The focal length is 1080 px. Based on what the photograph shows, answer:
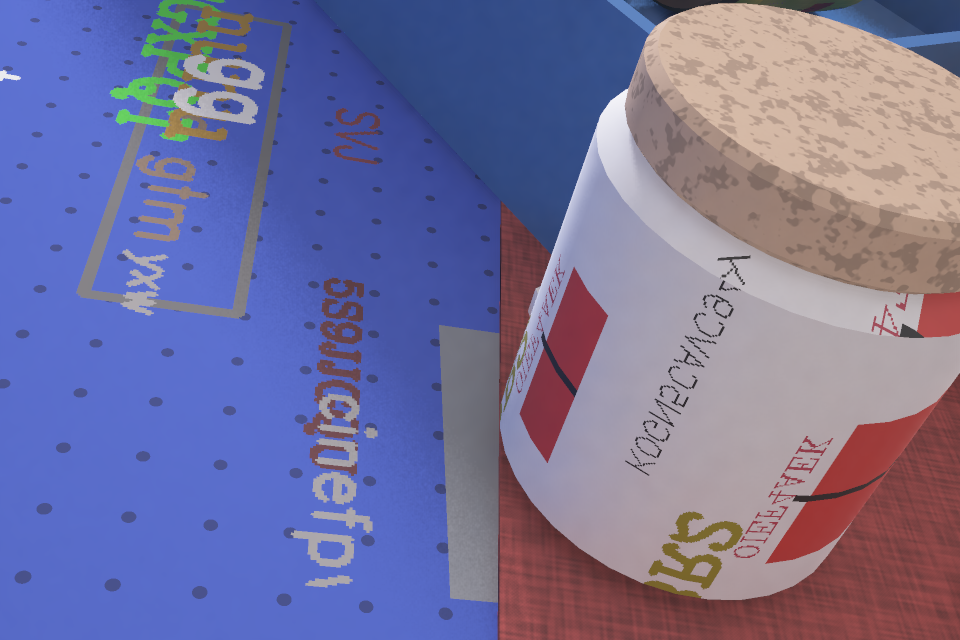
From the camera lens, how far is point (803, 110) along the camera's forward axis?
18.9 cm

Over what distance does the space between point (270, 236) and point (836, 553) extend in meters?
0.166

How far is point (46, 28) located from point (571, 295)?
0.746 ft

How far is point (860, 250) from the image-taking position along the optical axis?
0.172m

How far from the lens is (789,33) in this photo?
214 millimetres

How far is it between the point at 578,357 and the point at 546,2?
12.6cm

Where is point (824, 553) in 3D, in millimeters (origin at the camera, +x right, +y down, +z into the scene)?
(74, 50, 233)

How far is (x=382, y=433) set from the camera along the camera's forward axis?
0.250 metres

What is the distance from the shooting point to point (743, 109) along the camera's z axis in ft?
0.603

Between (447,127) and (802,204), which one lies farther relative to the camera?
(447,127)

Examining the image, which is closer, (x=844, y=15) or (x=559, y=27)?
(x=559, y=27)

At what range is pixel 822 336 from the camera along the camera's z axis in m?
0.179

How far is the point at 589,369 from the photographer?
209 mm

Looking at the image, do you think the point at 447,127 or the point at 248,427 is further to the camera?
the point at 447,127

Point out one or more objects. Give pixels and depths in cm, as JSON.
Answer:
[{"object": "jar", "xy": [743, 301], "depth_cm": 18.0}]

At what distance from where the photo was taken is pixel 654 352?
195 mm

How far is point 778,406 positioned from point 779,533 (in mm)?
37

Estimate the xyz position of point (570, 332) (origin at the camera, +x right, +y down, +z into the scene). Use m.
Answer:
(0.018, 0.002, 0.212)
